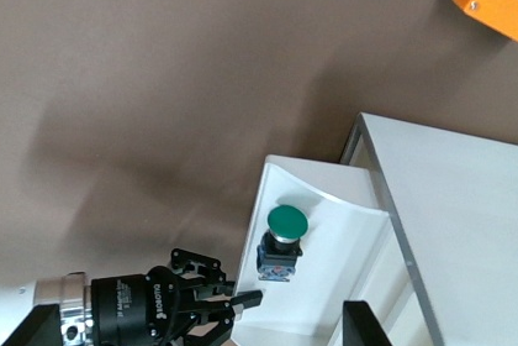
Relative to the drawer at pixel 331,302, is the gripper on the left side?
[A] Yes
[B] No
A
Should the drawer at pixel 331,302 go down or up in the frame in order to reach the button at pixel 283,231?
[A] down
[B] up
B
Give the sideways direction in the photo in which the button at pixel 283,231 must be moved to align with the gripper.
[A] left
[B] right
A
